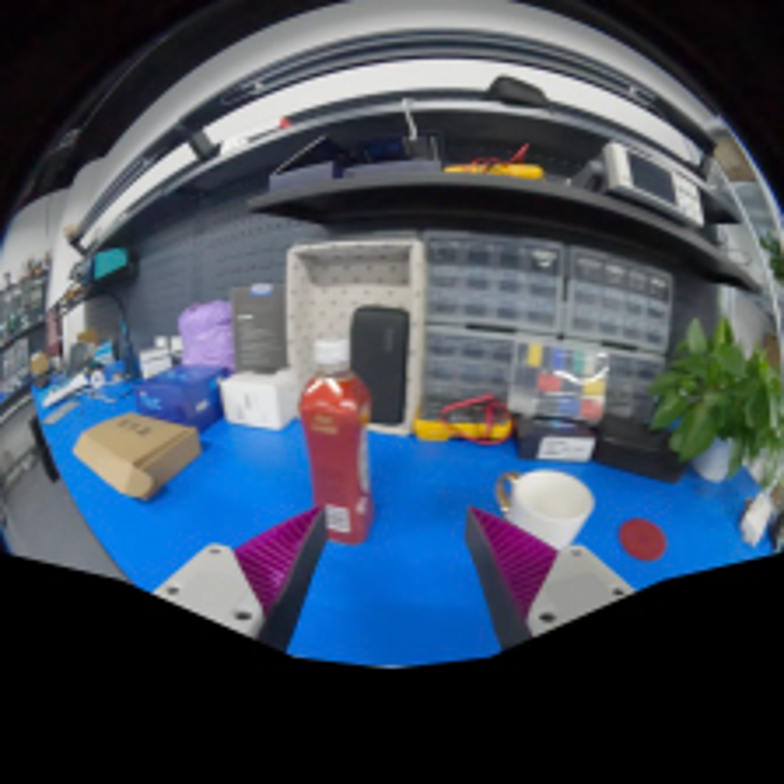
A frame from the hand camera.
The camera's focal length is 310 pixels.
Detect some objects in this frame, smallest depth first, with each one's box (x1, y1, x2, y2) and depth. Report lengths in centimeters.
1. red ketchup bottle: [301, 340, 374, 542]; 25.5 cm
2. white mug: [497, 469, 595, 550]; 30.3 cm
3. clear plastic drawer cabinet: [564, 248, 672, 354]; 47.4 cm
4. blue box: [136, 364, 228, 430]; 50.6 cm
5. black power bank: [350, 304, 410, 424]; 52.5 cm
6. white box: [220, 371, 301, 430]; 56.6 cm
7. purple plastic bag: [178, 301, 234, 371]; 64.8 cm
8. white box: [140, 346, 172, 378]; 84.4 cm

